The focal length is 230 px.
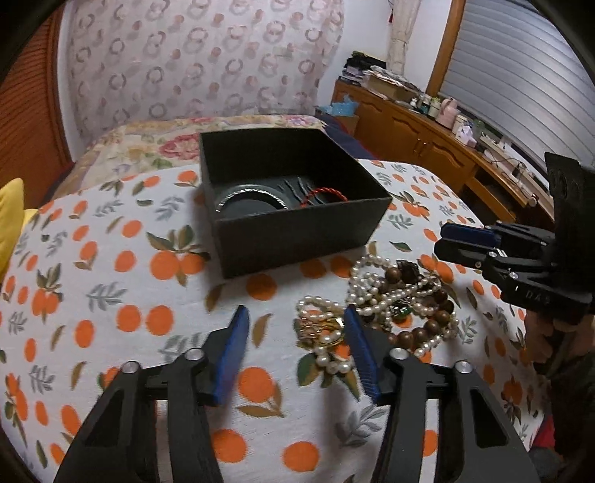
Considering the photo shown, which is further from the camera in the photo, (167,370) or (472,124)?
(472,124)

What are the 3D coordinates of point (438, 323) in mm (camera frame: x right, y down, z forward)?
(111, 56, 149)

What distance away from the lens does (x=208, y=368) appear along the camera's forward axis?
7.2 centimetres

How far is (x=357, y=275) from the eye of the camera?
0.573 ft

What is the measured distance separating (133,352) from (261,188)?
7.06 inches

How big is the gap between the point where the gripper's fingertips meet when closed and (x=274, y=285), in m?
0.036

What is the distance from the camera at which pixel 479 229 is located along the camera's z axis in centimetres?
15.6

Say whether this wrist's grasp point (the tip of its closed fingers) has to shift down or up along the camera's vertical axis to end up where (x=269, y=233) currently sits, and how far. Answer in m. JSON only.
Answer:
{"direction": "up", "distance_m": 0.046}

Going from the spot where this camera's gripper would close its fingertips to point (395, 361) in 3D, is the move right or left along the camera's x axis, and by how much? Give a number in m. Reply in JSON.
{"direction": "right", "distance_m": 0.036}

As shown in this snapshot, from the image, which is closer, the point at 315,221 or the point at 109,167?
the point at 315,221

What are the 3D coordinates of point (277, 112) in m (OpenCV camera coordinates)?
(-0.179, -1.289, 1.810)

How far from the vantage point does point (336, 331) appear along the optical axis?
14.1cm

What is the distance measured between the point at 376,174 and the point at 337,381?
0.932ft

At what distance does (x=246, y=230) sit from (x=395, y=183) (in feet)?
0.859

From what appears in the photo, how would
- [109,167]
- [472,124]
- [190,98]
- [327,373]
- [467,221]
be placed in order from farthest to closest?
[190,98] → [472,124] → [109,167] → [467,221] → [327,373]

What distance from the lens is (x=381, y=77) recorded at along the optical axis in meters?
1.264

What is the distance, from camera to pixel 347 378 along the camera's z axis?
0.126 metres

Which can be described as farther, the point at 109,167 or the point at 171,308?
the point at 109,167

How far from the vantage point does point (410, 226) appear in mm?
241

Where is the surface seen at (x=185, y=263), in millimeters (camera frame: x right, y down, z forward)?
(-84, 8, 156)

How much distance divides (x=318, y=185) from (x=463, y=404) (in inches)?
9.21

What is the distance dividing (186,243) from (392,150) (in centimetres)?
166.3

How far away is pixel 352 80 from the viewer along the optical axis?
1.606 metres

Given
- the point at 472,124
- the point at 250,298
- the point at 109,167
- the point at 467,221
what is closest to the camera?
the point at 250,298

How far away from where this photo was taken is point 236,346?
96mm

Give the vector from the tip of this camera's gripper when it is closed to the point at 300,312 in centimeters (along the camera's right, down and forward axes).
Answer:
(0.2, 0.5, 1.9)

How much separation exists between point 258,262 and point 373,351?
0.098m
